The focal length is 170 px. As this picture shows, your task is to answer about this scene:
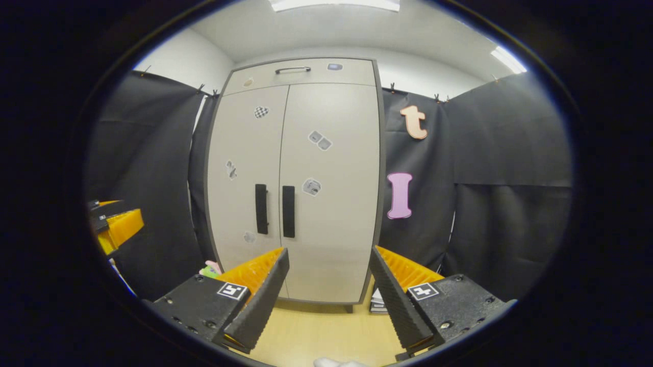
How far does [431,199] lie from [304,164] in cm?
93.9

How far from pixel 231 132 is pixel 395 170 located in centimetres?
89.5

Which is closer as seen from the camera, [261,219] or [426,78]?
[261,219]

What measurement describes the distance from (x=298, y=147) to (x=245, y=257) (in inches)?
16.70

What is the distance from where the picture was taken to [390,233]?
96.1cm

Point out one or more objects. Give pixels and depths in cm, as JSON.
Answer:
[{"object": "tall beige shoe cabinet", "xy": [306, 153], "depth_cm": 40.2}]

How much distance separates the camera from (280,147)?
406 millimetres

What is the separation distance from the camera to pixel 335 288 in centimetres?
43.2

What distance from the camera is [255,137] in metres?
0.404

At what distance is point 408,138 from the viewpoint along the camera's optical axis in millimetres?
942

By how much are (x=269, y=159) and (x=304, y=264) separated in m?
0.351

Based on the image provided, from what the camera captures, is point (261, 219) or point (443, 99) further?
point (443, 99)

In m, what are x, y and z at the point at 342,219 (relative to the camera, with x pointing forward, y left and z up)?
(0.409, -0.037, -0.094)

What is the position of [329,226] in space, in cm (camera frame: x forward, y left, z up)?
(41.2, -0.4, -11.5)

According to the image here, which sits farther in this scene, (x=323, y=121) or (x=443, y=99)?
(x=443, y=99)

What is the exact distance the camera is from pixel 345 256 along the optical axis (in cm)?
41.7

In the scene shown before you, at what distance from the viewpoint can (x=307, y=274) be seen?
42.9cm

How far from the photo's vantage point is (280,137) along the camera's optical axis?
1.329 feet
